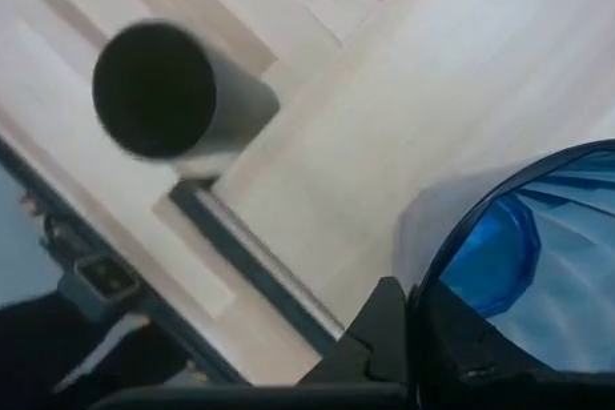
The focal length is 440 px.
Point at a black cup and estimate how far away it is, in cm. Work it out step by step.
Pixel: (183, 105)
Edge pixels: (137, 153), (212, 48)
Apparent size = √((212 - 137)² + (153 - 48)²) = 129 px
True size ≈ 7.1 cm
Depth = focal length × true size / apparent size = 440 × 7.1 / 129 = 24.2 cm
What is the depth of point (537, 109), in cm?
19.4
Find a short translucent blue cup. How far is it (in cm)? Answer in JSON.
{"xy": [605, 245], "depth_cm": 14.0}
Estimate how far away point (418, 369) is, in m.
0.08
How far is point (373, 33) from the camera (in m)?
0.20
